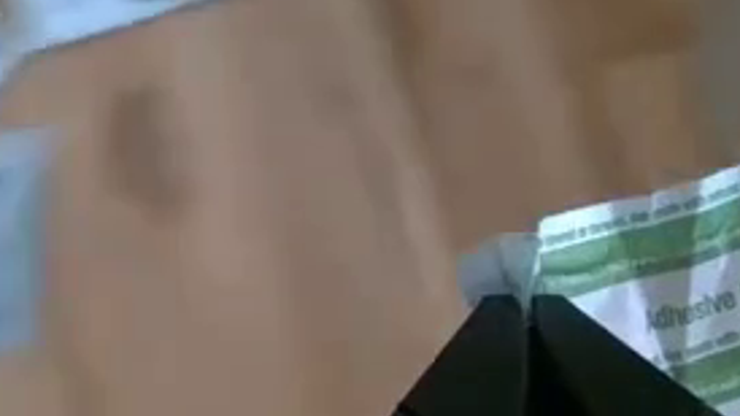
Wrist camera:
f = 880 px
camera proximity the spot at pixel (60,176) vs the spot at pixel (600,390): The spot at pixel (600,390).
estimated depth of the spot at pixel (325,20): 23 cm.
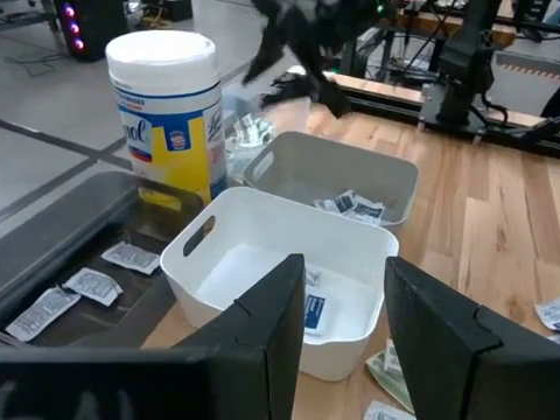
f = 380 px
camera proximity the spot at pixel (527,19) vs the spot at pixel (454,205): The spot at pixel (454,205).
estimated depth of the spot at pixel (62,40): 338 cm.
